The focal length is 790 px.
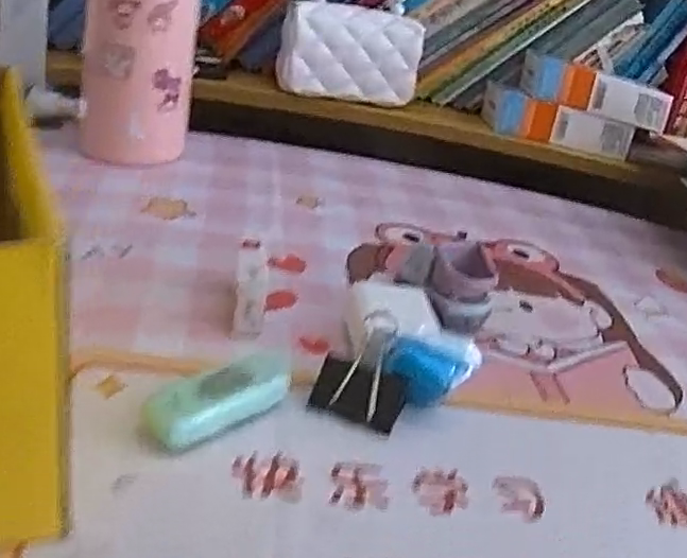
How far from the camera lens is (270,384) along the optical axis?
13.46 inches

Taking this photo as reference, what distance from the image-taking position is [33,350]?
0.218 meters

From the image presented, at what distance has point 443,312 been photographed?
44.0cm

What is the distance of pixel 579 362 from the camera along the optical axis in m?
0.456

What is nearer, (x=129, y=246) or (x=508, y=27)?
(x=129, y=246)

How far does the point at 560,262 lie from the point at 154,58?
0.334 m

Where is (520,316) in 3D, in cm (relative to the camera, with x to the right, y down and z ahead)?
(11.2, 2.2, 49.2)

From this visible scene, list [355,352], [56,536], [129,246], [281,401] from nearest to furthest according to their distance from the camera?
1. [56,536]
2. [281,401]
3. [355,352]
4. [129,246]

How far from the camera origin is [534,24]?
74.5 centimetres

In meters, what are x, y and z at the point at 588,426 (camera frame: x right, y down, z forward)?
(0.130, 0.074, 0.398)

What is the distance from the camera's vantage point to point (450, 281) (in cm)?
43.9

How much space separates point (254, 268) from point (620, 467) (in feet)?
0.693

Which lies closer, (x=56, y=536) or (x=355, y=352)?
(x=56, y=536)

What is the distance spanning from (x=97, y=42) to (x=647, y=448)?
454mm

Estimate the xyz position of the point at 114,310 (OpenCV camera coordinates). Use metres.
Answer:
(-0.119, 0.015, 0.402)

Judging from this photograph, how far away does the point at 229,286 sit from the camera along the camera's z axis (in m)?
0.449

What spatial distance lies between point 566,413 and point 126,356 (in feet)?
0.744

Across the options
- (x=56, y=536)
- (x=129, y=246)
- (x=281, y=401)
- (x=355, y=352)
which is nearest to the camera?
(x=56, y=536)

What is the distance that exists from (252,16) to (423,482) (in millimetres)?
527

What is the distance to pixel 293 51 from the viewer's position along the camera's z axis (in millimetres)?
677

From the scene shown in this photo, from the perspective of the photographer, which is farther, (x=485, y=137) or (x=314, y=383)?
(x=485, y=137)

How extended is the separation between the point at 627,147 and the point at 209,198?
432 millimetres

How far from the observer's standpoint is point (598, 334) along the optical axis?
49.5 centimetres
